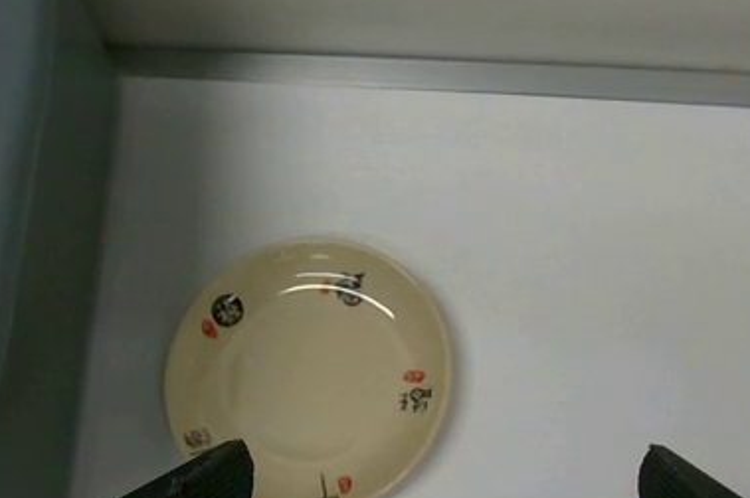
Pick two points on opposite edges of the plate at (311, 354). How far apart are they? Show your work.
Physical size ≈ 14.9 cm
Edges: (202, 290), (418, 457)
Apparent size = √((418 - 202)² + (457 - 290)²) = 273 px
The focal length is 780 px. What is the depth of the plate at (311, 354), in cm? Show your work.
Distance = focal length · physical size / apparent size = 780 · 14.9 / 273 = 42.6 cm
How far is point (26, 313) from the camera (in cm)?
34.4
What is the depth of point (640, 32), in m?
0.45
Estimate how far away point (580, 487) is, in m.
0.40
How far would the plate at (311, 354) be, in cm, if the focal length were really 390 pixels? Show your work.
Distance = focal length · physical size / apparent size = 390 · 14.9 / 273 = 21.3 cm
